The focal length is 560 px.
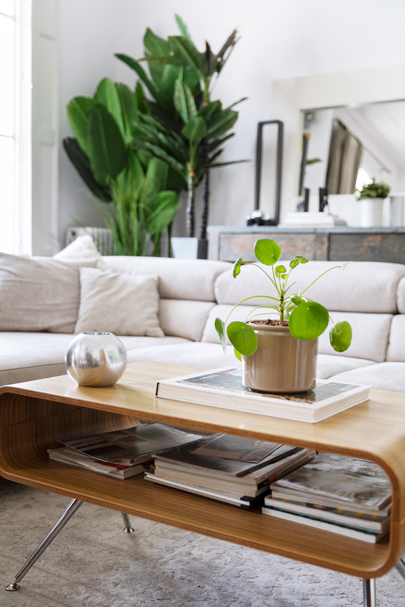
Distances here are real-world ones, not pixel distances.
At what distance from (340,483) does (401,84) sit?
348 cm

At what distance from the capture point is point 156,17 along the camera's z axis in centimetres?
469

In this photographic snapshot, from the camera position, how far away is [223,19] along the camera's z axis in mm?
4391

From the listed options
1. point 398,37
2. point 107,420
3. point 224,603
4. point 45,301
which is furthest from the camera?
point 398,37

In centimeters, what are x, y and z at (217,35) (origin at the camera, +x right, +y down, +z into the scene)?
(12, -212, 443)

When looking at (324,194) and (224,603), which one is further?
(324,194)

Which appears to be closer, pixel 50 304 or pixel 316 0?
pixel 50 304

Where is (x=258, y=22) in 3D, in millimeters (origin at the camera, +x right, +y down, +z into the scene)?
(422, -2125, 4234)

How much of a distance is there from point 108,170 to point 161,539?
10.3 feet

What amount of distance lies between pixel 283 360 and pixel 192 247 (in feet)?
9.66

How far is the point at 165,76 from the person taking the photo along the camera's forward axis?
4.11 metres

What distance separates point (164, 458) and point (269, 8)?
4011 millimetres

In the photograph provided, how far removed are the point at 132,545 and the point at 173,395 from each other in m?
0.54

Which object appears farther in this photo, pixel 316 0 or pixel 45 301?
pixel 316 0

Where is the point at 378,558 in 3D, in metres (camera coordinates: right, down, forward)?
(0.25, 0.37, 0.80)

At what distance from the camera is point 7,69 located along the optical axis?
157 inches

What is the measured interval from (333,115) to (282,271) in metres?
3.31

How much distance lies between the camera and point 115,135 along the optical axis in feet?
13.2

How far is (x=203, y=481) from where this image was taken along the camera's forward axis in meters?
1.04

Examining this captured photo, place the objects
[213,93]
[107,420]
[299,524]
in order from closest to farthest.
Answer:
[299,524] → [107,420] → [213,93]

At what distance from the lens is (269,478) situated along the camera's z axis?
101cm

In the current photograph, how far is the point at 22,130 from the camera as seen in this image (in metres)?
4.08

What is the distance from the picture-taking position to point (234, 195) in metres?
4.46
